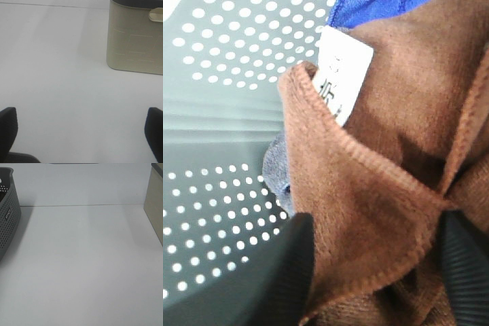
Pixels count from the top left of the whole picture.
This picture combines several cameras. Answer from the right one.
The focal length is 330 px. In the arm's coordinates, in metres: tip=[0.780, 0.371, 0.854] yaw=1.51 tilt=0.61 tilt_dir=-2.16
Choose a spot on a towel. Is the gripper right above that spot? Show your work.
Towel: pixel (390, 163)
Going straight down, the gripper lands at: (375, 236)
Gap right in the picture ≈ 0.007 m
Gap up in the picture ≈ 0.026 m
Picture right, in the arm's axes = (cos(yaw), sin(yaw)) = (cos(1.51), sin(1.51)) = (0.061, 0.998)
Picture up, in the arm's axes = (-sin(yaw), cos(yaw)) = (-0.998, 0.061)
Move = gap right × picture right + gap up × picture up = 0.007 × (0.061, 0.998) + 0.026 × (-0.998, 0.061) = (-0.026, 0.009) m
Goal = tip + move = (0.780, 0.371) + (-0.026, 0.009) = (0.754, 0.380) m
Distance to move = √((-0.026)² + 0.009²) = 0.028 m
Lined up (within 0.02 m)? 0.028 ≥ 0.02, so no
